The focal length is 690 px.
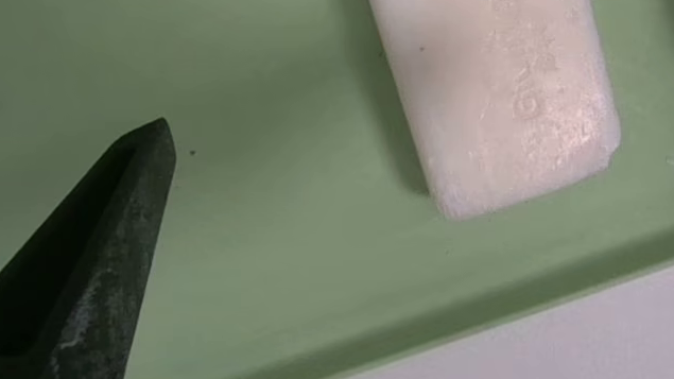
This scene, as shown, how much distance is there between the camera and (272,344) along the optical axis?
0.240 m

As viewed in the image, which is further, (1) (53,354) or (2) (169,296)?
(2) (169,296)

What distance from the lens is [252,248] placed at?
23.2cm

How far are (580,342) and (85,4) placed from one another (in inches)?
7.90

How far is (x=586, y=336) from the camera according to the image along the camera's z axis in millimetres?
241

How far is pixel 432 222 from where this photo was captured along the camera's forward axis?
0.755ft

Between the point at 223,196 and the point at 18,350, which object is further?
the point at 223,196

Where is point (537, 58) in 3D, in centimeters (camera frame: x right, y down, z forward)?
(5.7, -3.7, 19.1)

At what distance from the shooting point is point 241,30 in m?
0.216

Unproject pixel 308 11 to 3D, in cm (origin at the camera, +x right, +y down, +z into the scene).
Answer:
(-0.9, -5.6, 21.4)

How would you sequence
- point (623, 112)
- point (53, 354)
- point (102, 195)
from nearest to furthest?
1. point (53, 354)
2. point (102, 195)
3. point (623, 112)

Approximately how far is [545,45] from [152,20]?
120 millimetres

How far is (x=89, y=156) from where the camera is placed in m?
0.225

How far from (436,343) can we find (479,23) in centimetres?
11.1

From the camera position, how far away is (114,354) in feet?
0.307

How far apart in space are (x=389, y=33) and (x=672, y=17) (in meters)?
0.098

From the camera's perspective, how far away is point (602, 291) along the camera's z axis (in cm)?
23.5

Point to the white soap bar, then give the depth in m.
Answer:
[487, 51], 0.190 m
